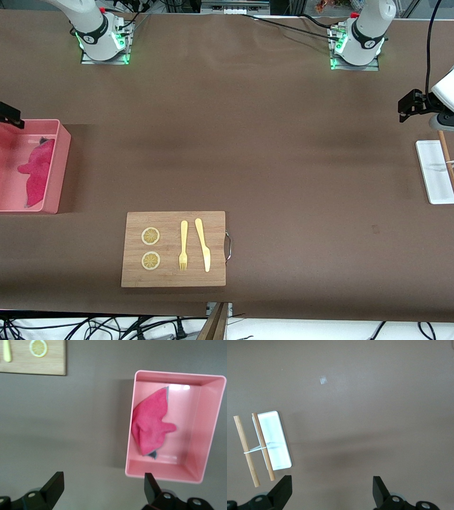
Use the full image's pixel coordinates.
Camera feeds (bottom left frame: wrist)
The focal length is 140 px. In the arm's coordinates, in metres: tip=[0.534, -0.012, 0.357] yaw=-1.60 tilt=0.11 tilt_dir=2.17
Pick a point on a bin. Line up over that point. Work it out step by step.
Bin: pixel (209, 428)
Spot straight below the gripper: (119, 424)
Gap right in the image ~ 0.273 m
Gap up in the image ~ 0.003 m
Image right, in the arm's axes = (cos(yaw), sin(yaw)) = (cos(-1.60), sin(-1.60)) = (-0.029, -1.000)
Image up, in the arm's axes = (-sin(yaw), cos(yaw)) = (1.000, -0.029)
Move = gap right * image right + gap up * image up = 0.273 * (-0.029, -1.000) + 0.003 * (1.000, -0.029) = (-0.005, -0.273) m
Target = tip + move = (0.534, -0.012) + (-0.005, -0.273) = (0.529, -0.285) m
Length of the move = sqrt((-0.005)**2 + (-0.273)**2) = 0.273 m
Lined up to begin with (within 0.02 m)? 0.273 >= 0.02, so no
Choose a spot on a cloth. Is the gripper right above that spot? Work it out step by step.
Cloth: pixel (149, 426)
Spot straight below the gripper: (119, 424)
Gap right in the image ~ 0.104 m
Gap up in the image ~ -0.003 m
Image right, in the arm's axes = (cos(yaw), sin(yaw)) = (cos(-1.60), sin(-1.60)) = (-0.029, -1.000)
Image up, in the arm's axes = (-sin(yaw), cos(yaw)) = (1.000, -0.029)
Move = gap right * image right + gap up * image up = 0.104 * (-0.029, -1.000) + (-0.003) * (1.000, -0.029) = (-0.006, -0.104) m
Target = tip + move = (0.534, -0.012) + (-0.006, -0.104) = (0.528, -0.116) m
Length of the move = sqrt((-0.006)**2 + (-0.104)**2) = 0.104 m
Lined up (within 0.02 m)? 0.104 >= 0.02, so no
